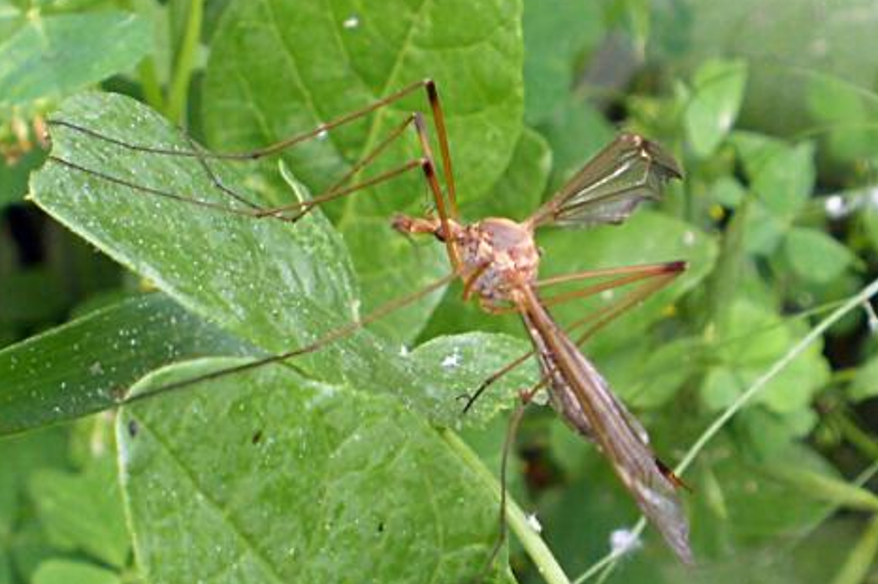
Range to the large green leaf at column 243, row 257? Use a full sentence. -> From the lens, the large green leaf at column 243, row 257 is about 11.1 centimeters away.
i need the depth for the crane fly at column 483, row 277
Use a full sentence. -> The crane fly at column 483, row 277 lies at roughly 13.0 centimeters from the camera.
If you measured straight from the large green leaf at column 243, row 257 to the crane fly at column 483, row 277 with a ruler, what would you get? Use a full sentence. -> The real-world distance between the large green leaf at column 243, row 257 and the crane fly at column 483, row 277 is approximately 2.4 centimeters.
